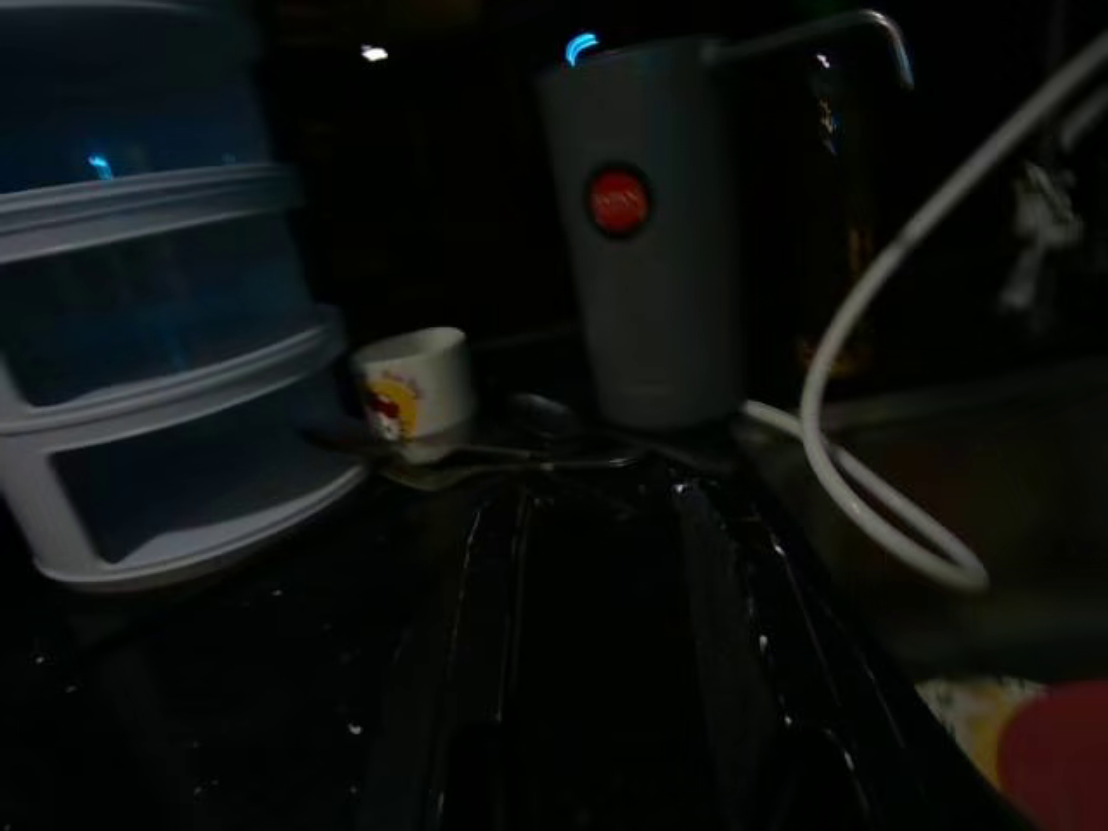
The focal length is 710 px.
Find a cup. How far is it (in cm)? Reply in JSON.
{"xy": [412, 376], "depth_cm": 47.4}
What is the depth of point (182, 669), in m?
0.330
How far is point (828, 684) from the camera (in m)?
0.064
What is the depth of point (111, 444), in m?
0.404
